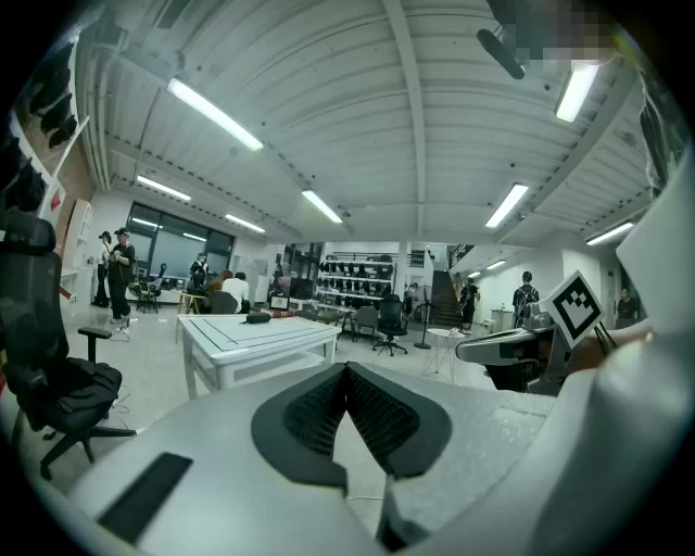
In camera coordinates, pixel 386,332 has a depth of 2.87 m.
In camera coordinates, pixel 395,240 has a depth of 4.18 m.
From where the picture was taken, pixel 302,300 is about 3.65 m away.
